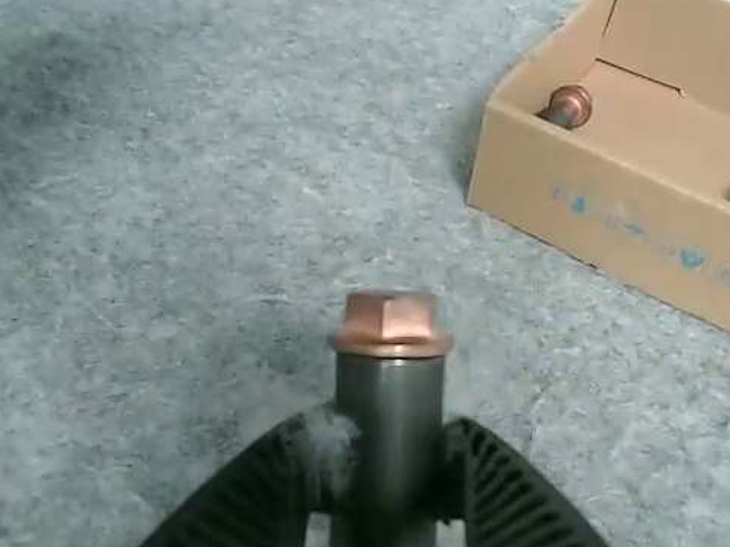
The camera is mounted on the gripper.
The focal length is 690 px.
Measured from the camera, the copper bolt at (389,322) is 10.0 centimetres away.
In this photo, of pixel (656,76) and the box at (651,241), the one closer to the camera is the box at (651,241).
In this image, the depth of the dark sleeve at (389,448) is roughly 10.2 centimetres.
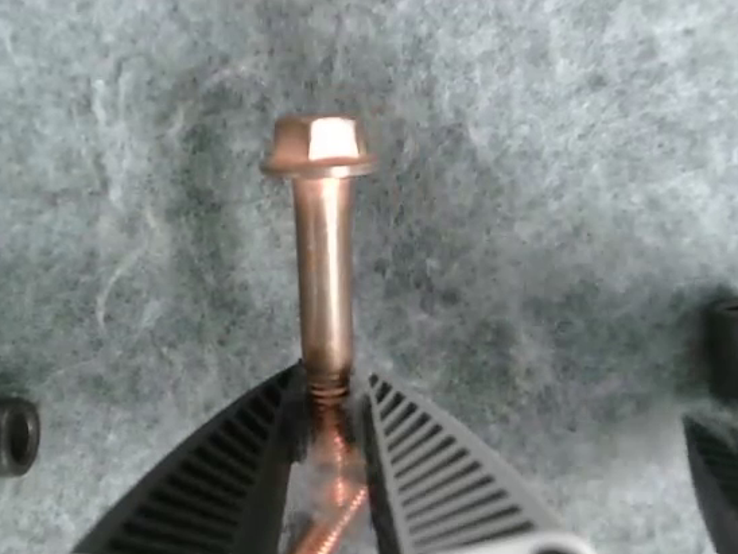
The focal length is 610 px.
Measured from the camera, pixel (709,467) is 12.1 centimetres away.
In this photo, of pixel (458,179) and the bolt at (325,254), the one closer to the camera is the bolt at (325,254).
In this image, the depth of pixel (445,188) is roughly 14.9 centimetres.
